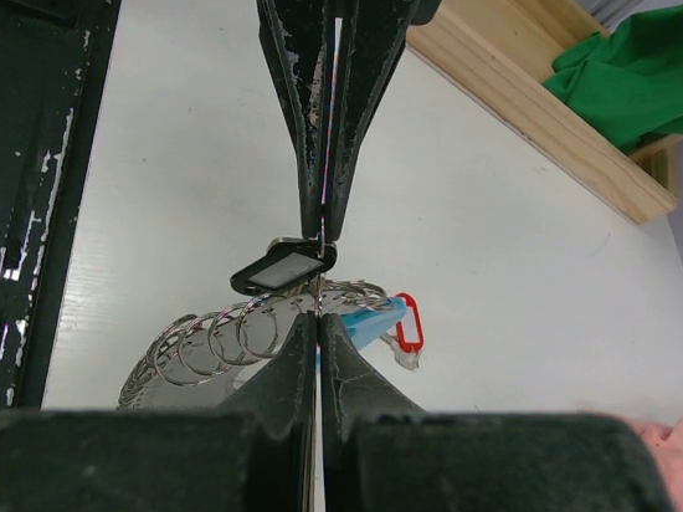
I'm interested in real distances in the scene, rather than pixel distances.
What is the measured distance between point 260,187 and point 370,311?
21.3 centimetres

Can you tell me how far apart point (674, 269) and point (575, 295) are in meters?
0.218

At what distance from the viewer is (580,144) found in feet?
1.790

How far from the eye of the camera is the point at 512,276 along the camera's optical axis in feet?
1.527

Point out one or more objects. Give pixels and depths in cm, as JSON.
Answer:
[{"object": "black-tagged key", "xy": [281, 269], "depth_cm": 15.2}]

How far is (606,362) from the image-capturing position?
48.8 centimetres

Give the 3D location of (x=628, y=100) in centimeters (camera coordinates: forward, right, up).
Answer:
(54.4, 31.7, 17.2)

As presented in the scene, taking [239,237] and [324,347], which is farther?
[239,237]

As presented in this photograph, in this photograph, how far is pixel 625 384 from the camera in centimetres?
48.9

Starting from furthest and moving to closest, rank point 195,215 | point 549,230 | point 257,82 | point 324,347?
point 549,230, point 257,82, point 195,215, point 324,347

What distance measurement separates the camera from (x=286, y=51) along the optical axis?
0.122 meters

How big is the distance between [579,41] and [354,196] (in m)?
0.474

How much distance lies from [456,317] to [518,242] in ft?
0.421

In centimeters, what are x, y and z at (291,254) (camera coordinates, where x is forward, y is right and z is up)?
(14.9, -1.6, 0.1)

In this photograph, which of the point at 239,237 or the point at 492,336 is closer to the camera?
the point at 239,237

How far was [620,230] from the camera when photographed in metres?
0.592

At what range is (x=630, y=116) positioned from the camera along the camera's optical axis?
0.527m

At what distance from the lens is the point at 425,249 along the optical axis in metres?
0.422
